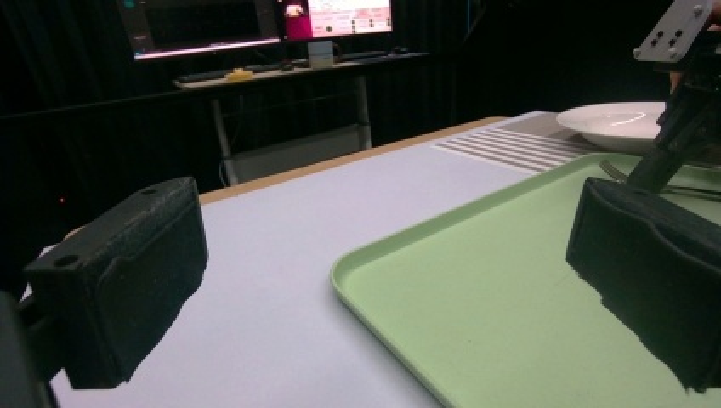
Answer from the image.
What is the depth value of the tines at x=614, y=169 in cm? Round it.

From the viewpoint of this photo, the tines at x=614, y=169 are 42 cm away.

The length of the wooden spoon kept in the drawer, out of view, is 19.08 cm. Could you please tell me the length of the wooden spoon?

19.08 cm

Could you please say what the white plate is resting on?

The white plate is on a striped mat.

farther from camera: point x=235, y=313 than point x=288, y=53? (Y/N)

N

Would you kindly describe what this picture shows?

A gripper's dark fingers are seen over a white-topped table with a green tray, a fork and a white plate, with lit monitors on a desk in the dim background.

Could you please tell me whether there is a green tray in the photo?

Yes, there is.

Using depth, how far is the tines at x=614, y=169 from point x=266, y=113 in cm? Round it.

Between the tines at x=614, y=169 and point x=266, y=113, the distance is 170 cm.

